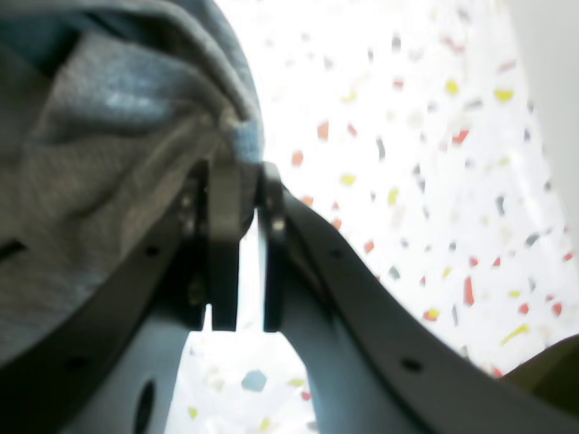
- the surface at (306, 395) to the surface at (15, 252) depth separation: 8.2 centimeters
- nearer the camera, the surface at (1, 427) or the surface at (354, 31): The surface at (1, 427)
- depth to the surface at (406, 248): 26.2 centimeters
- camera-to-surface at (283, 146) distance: 22.7 centimeters
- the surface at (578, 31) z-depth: 32.0 centimeters
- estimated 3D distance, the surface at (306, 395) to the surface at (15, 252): 17.5 centimeters
